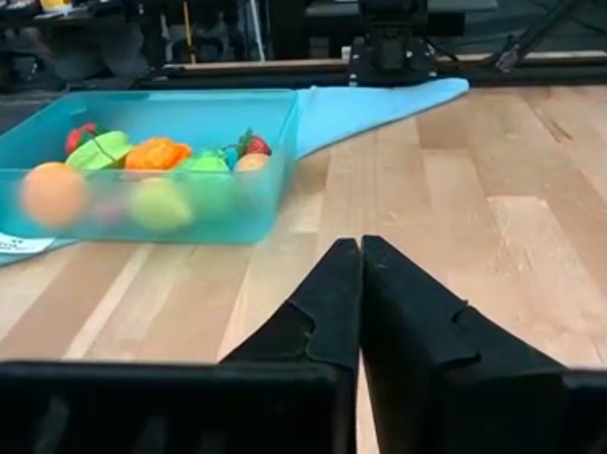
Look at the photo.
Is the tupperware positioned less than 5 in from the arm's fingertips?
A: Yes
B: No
B: No
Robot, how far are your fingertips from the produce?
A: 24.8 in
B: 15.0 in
B: 15.0 in
